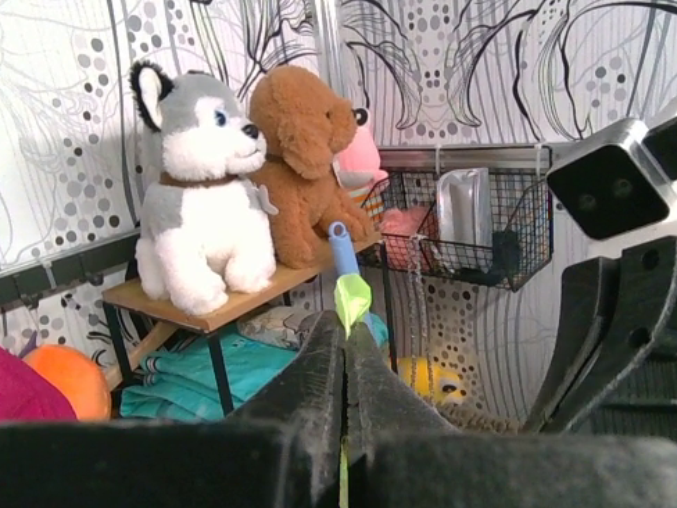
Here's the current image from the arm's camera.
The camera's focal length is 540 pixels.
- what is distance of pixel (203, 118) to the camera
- 51.7 centimeters
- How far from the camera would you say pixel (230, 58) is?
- 77.9 centimeters
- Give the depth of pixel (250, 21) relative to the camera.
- 79.6 centimeters
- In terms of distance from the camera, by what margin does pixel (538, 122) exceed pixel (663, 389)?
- 57.0 centimeters
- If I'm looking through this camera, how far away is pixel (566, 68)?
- 68.0 centimeters
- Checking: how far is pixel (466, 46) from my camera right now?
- 75.9 centimeters
